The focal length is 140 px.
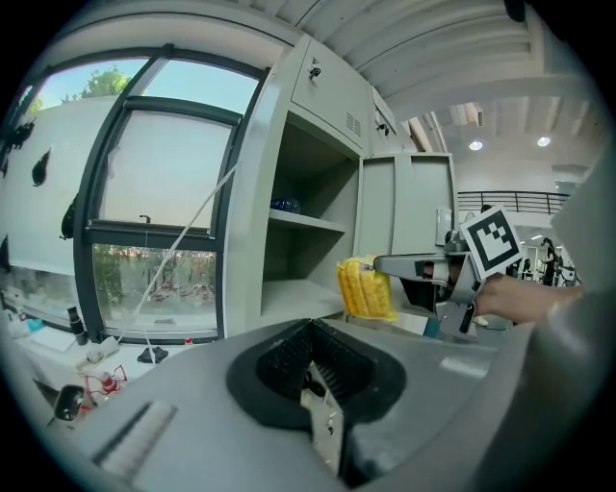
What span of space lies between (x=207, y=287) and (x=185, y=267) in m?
0.187

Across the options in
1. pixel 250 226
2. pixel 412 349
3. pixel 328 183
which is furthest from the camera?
pixel 328 183

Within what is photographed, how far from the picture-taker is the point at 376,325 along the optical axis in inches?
12.42

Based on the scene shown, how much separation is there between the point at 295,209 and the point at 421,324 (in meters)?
1.179

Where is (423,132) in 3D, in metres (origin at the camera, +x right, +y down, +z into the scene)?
(3.445, -3.477, 3.029)

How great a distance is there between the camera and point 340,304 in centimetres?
36.1

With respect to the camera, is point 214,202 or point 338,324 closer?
point 338,324

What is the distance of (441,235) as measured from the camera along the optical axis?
27.4 cm

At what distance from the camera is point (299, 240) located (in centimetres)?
64.2

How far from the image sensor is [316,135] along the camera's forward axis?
0.991ft

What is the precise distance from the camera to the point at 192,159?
0.663 meters

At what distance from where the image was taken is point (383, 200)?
1.156 ft

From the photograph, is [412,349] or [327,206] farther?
[327,206]

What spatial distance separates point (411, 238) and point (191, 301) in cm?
116.5

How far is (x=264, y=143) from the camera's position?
21.9 cm

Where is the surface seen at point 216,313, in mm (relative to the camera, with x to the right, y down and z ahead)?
(-583, 423, 774)

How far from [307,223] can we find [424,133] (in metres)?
5.611
